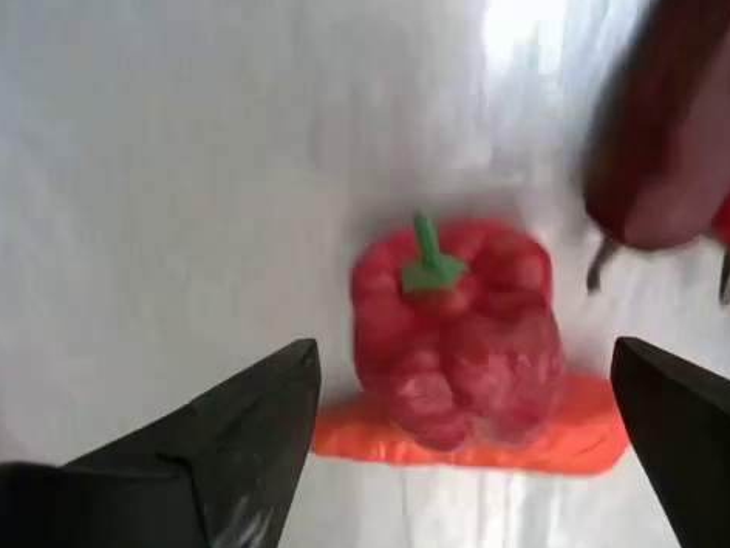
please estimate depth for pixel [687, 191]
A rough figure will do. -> around 5 in
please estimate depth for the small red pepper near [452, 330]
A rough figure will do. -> around 5 in
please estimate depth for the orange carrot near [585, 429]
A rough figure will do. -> around 7 in
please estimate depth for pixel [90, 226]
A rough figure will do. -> around 8 in
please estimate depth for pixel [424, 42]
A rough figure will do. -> around 6 in
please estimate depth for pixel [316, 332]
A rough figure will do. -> around 8 in
